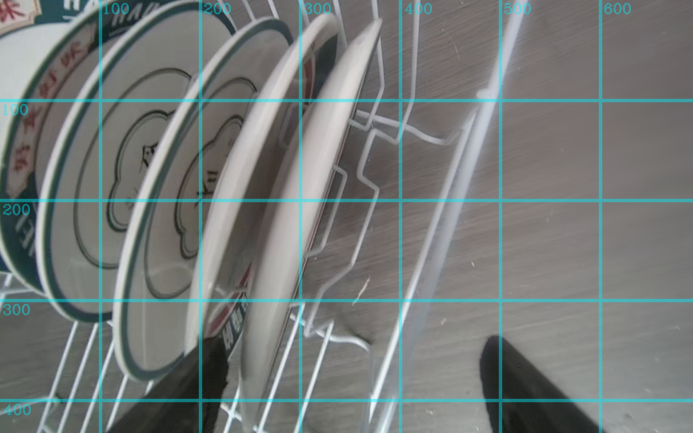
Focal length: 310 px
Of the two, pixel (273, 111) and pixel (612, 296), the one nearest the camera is pixel (273, 111).
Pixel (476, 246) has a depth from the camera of 21.6 centimeters.
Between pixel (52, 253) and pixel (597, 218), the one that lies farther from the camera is pixel (597, 218).
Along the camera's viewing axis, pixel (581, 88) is 19.9 centimeters out.
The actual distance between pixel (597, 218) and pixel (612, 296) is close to 4.5 centimeters.
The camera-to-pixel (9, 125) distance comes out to 10.8 centimeters.
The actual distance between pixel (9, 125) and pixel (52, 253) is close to 4.6 centimeters.
